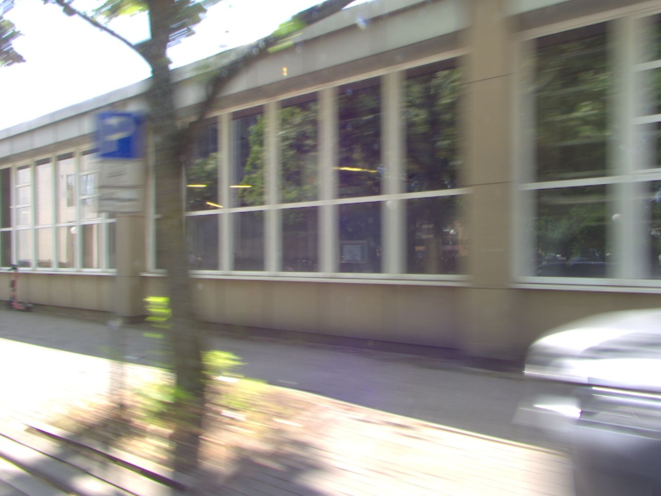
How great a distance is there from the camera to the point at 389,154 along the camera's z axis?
662cm

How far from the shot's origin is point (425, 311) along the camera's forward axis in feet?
20.1

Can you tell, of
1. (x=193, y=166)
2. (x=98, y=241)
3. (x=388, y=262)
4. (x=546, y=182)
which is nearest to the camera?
(x=193, y=166)

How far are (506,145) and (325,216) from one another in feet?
9.90

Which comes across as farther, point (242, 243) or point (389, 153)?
point (242, 243)

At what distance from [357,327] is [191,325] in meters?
3.35

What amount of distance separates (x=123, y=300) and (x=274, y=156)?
15.2ft

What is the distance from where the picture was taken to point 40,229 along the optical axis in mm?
12585

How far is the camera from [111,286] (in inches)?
405

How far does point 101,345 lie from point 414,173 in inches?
756

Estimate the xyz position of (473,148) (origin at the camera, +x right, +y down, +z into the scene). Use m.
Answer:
(1.79, -1.19, 5.47)

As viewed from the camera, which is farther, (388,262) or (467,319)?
(388,262)

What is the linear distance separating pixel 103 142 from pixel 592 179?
532cm

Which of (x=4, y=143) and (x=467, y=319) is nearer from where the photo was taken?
(x=467, y=319)

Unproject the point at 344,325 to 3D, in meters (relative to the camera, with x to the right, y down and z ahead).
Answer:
(0.22, 1.17, 6.85)

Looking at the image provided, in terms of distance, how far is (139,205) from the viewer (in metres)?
3.97

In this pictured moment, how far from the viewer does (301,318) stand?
23.8ft

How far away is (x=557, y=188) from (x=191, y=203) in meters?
4.34

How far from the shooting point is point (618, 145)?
17.3ft

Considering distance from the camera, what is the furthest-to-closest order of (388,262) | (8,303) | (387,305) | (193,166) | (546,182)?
1. (8,303)
2. (388,262)
3. (387,305)
4. (546,182)
5. (193,166)

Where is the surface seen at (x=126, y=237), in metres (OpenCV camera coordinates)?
(-4.36, -0.22, 9.41)

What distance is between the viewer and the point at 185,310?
3.80 metres

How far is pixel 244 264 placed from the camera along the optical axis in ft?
32.3
